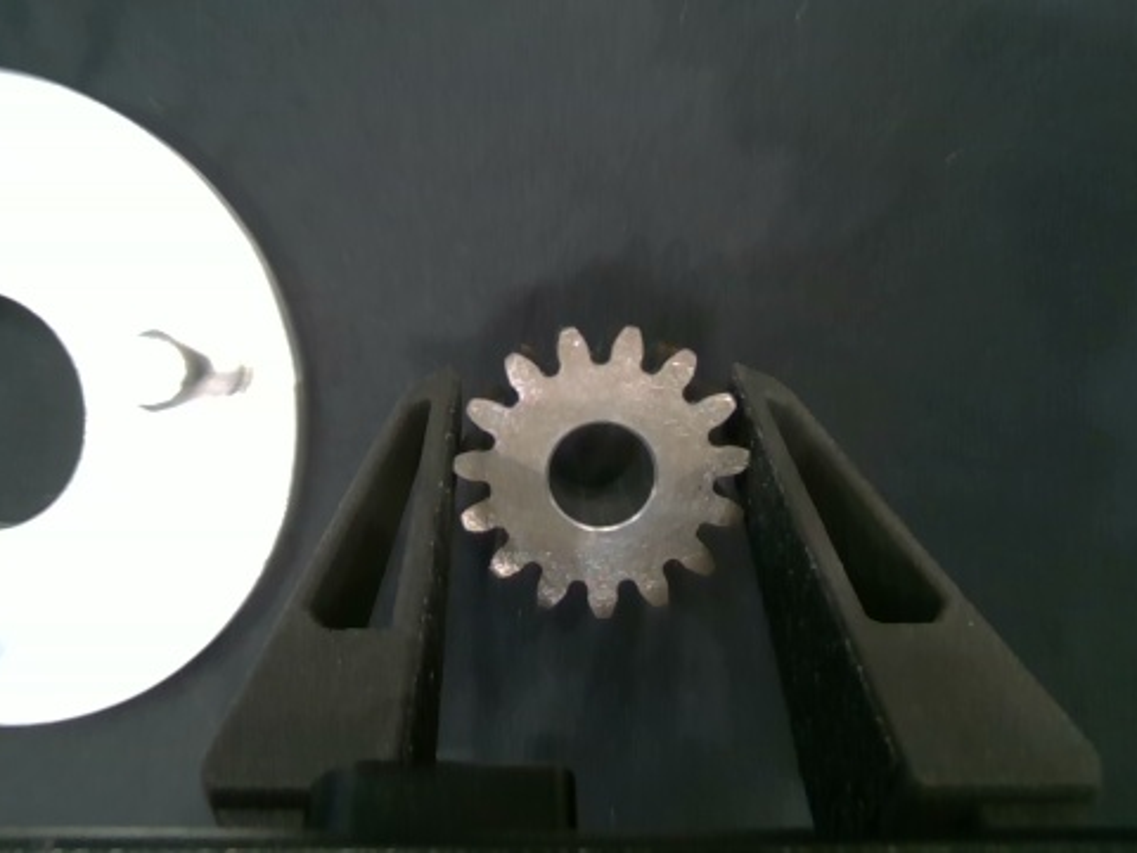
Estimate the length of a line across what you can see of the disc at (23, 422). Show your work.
True span ≈ 13.6 cm
Endpoints: (23, 77), (23, 723)
Span in the image = 723 − 77 = 646 px
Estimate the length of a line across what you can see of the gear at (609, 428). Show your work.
True span ≈ 3.6 cm
Endpoints: (578, 581), (631, 328)
Span in the image = √((631 − 578)² + (581 − 328)²) = 258 px
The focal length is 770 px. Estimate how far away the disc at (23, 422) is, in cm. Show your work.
Distance from the camera = focal length × true span ÷ span in the image = 770 × 13.6 ÷ 646 = 16.2 cm
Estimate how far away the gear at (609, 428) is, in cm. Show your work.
Distance from the camera = focal length × true span ÷ span in the image = 770 × 3.6 ÷ 258 = 10.7 cm
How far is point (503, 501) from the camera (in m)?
0.108
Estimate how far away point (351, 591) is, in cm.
8.5
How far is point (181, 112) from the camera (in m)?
0.158
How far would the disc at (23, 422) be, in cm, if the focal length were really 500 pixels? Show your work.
Distance from the camera = focal length × true span ÷ span in the image = 500 × 13.6 ÷ 646 = 10.5 cm
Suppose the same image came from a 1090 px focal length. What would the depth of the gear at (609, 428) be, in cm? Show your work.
Distance from the camera = focal length × true span ÷ span in the image = 1090 × 3.6 ÷ 258 = 15.2 cm
